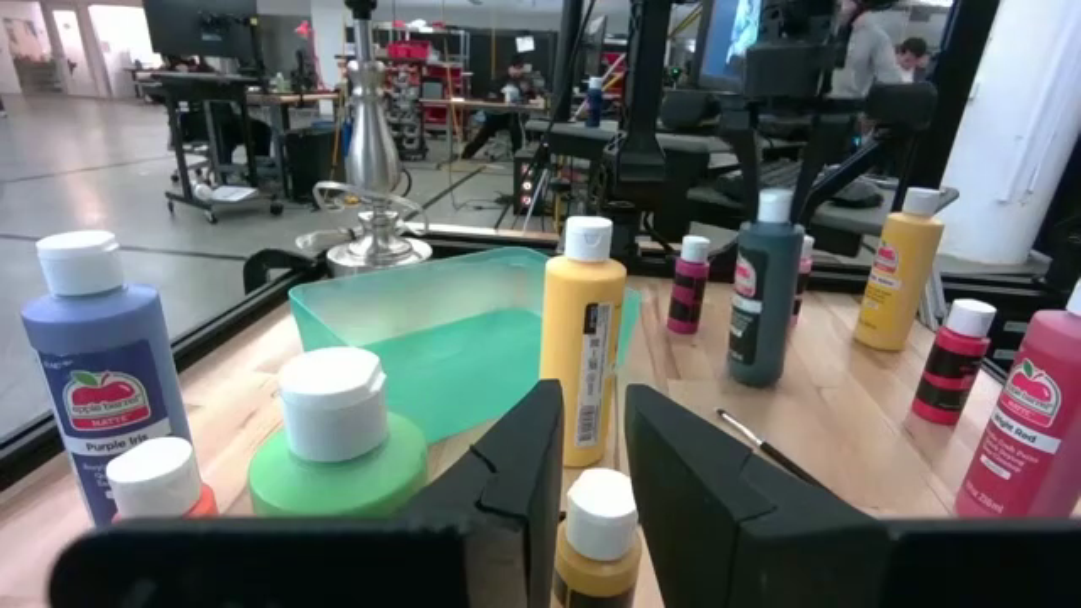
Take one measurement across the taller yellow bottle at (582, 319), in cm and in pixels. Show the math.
Physical size ≈ 16.5 cm
Edges: (571, 465), (590, 216)
Size in pixels = √((590 - 571)² + (465 - 216)²) = 250 px
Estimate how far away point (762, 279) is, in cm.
44.1
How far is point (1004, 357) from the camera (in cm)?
72.6
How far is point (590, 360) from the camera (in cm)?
33.6
